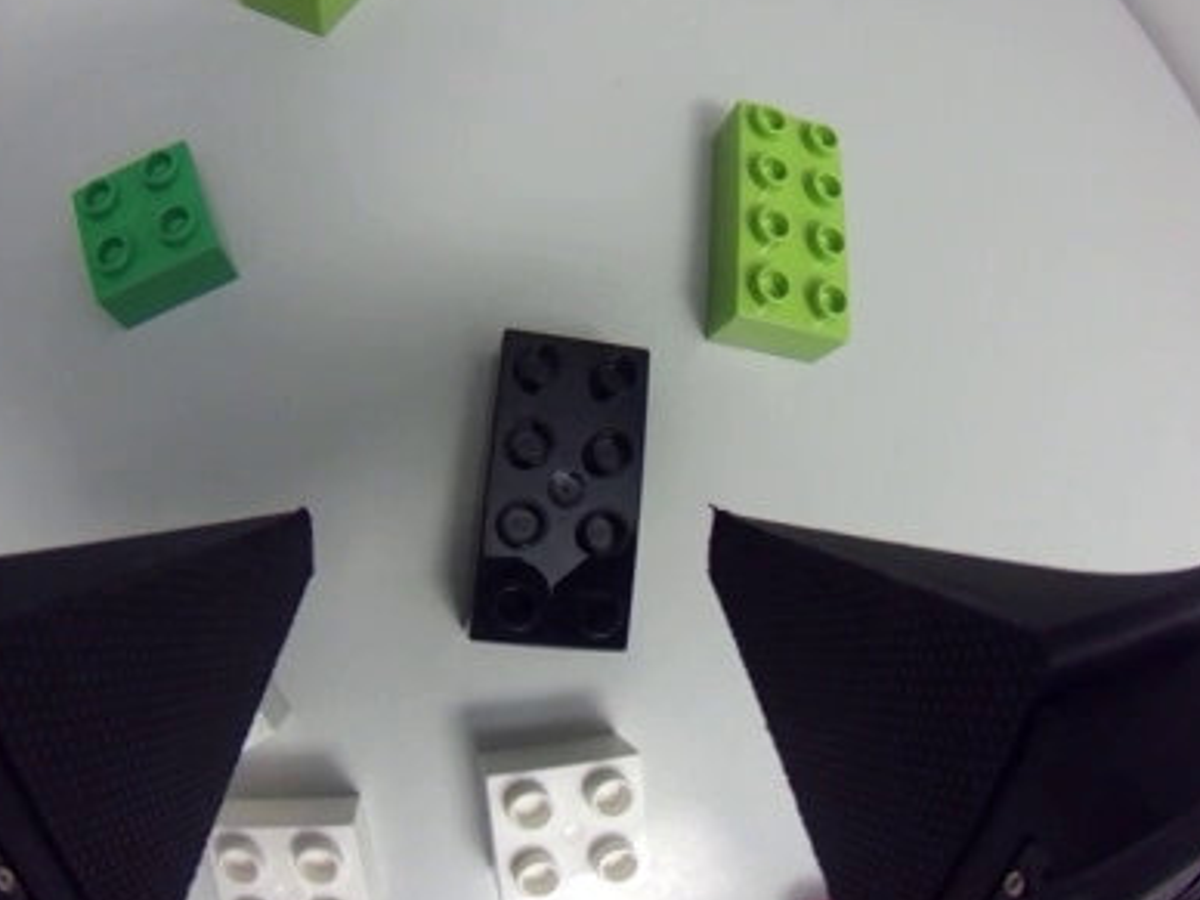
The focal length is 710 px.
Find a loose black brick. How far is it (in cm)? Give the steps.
Position in the image: (564, 459)
Endpoints: (547, 645), (576, 337)
Size in pixels = √((576 - 547)² + (645 - 337)²) = 309 px
Physical size ≈ 6.2 cm
Depth = focal length × physical size / size in pixels = 710 × 6.2 / 309 = 14.2 cm
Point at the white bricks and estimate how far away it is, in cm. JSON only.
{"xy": [561, 818], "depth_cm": 11.6}
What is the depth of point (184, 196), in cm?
14.2
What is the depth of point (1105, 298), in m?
0.202
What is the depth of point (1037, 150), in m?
0.218
